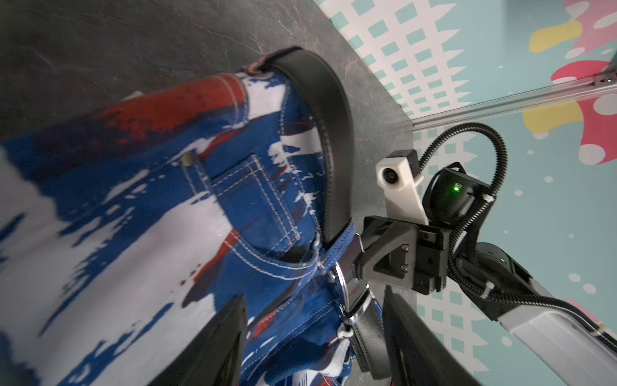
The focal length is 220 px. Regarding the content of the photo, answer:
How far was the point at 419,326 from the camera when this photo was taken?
7.2 centimetres

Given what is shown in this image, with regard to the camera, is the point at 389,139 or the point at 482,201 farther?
the point at 389,139

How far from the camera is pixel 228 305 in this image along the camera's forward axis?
8.2cm

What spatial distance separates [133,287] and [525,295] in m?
0.375

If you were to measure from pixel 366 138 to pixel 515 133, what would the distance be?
493 millimetres

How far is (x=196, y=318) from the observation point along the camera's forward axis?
11.6 cm

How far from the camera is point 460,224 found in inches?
10.45

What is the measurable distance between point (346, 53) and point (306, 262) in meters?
0.357

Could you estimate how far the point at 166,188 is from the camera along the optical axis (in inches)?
3.86

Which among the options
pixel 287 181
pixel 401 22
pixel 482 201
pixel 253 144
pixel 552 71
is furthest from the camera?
pixel 552 71

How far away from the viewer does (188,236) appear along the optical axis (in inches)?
4.20

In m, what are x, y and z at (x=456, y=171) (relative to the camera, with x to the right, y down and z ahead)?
(0.197, -0.022, 0.288)

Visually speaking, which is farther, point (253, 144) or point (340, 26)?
point (340, 26)

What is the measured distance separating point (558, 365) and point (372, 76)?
49.6 centimetres

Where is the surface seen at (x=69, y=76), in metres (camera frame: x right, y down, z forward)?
(-0.137, -0.060, 0.123)

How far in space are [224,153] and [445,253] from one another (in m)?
0.249

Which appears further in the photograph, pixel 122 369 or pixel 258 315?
pixel 258 315

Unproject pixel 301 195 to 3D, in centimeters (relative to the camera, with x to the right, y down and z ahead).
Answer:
(-0.5, 0.4, 14.9)

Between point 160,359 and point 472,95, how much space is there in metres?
0.781

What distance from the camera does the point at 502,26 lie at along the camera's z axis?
0.384 metres

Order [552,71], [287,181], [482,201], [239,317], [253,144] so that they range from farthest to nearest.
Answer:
1. [552,71]
2. [482,201]
3. [287,181]
4. [253,144]
5. [239,317]

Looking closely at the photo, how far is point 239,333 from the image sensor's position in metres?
0.088

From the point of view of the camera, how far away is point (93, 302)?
0.290ft
